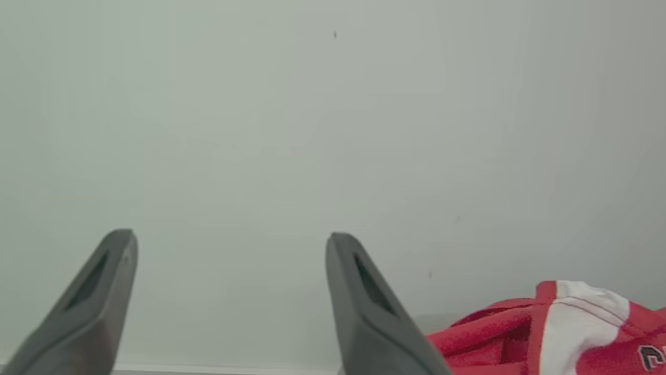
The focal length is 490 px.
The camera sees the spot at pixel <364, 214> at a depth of 697 millimetres.
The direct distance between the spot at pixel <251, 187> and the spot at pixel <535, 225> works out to 396 millimetres.
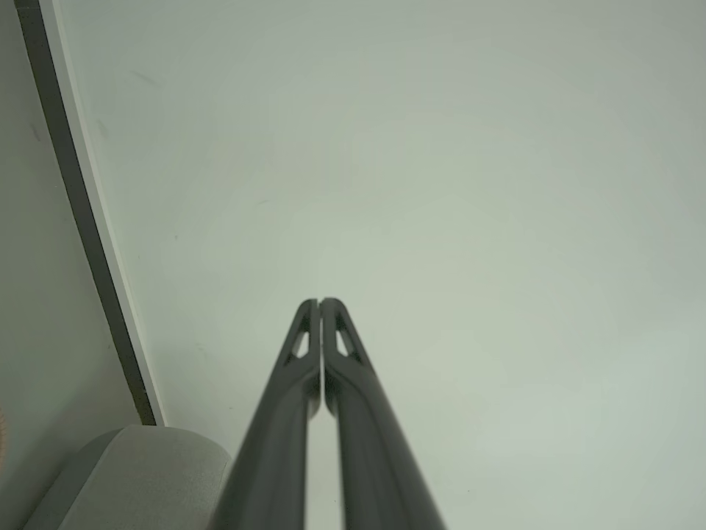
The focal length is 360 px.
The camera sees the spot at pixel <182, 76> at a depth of 565 millimetres.
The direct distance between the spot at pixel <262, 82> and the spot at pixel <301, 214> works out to 230 millimetres.
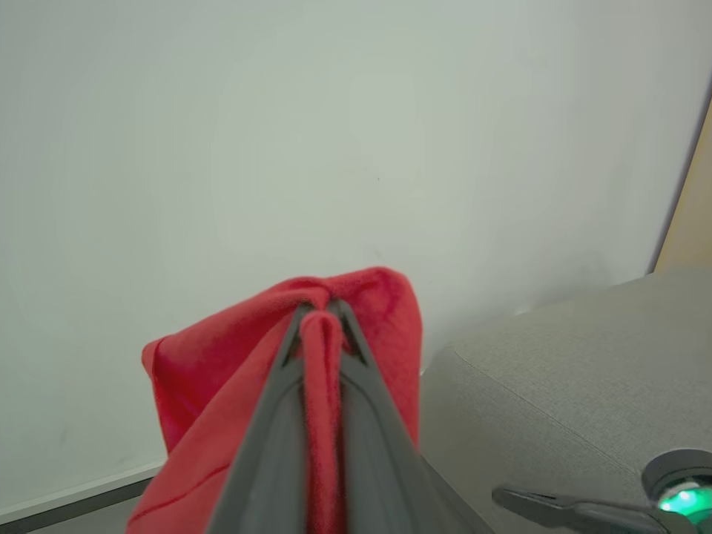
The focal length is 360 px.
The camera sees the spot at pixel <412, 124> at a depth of 749 millimetres.
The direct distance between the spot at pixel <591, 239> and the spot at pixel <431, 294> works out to 686 millimetres.
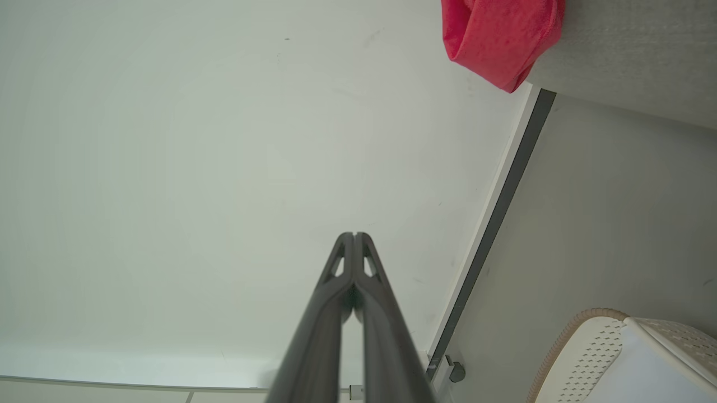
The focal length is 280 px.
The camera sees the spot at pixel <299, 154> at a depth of 638 millimetres.
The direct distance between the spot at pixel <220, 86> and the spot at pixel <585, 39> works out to 594 millimetres.
